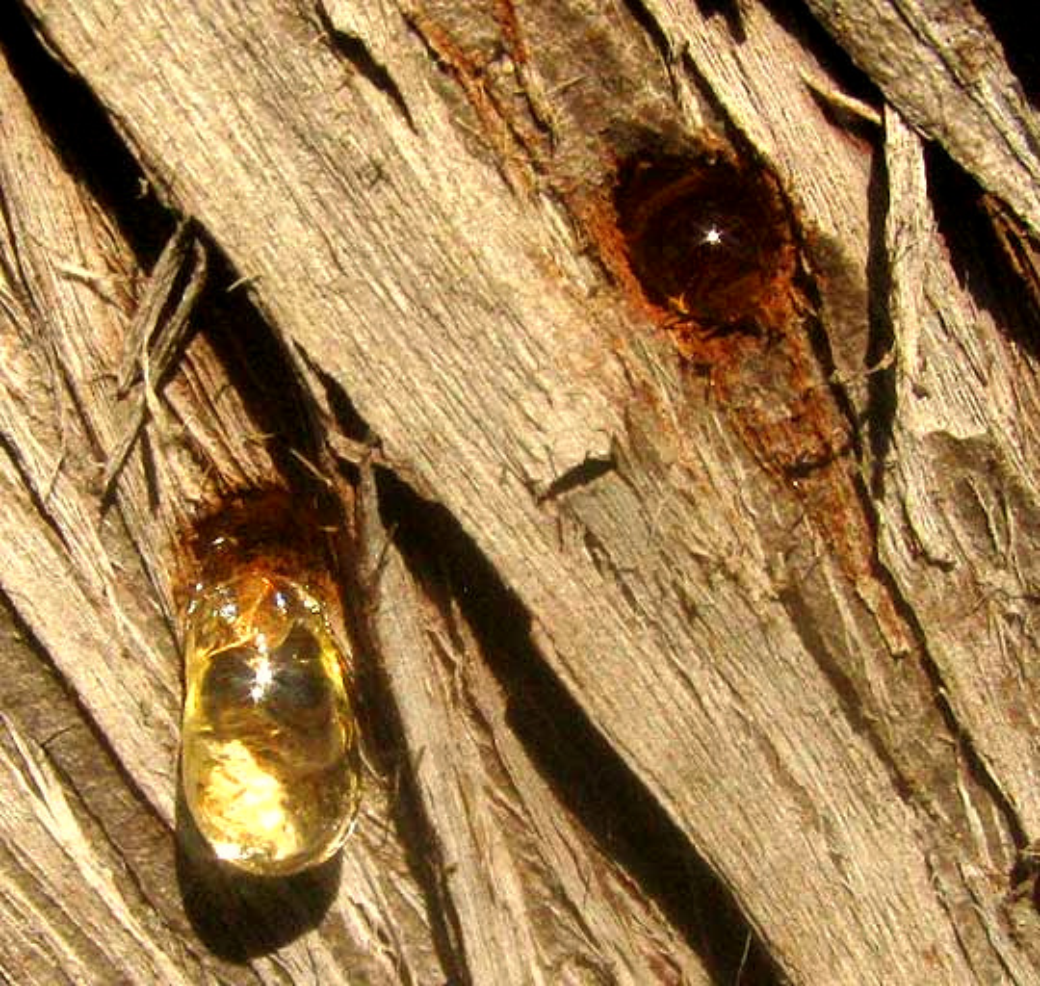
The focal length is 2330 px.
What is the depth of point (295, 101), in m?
0.124
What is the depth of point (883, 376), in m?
0.128
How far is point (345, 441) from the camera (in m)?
0.126
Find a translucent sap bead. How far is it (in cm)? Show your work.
Location: (266, 725)
Edge pixels: (251, 570), (282, 871)
Size in the image = sqrt((282 - 251)**2 + (871 - 570)**2) = 303 px
Physical size ~ 1.7 cm
Distance = focal length * physical size / size in the image = 2330 * 1.7 / 303 = 13.1 cm
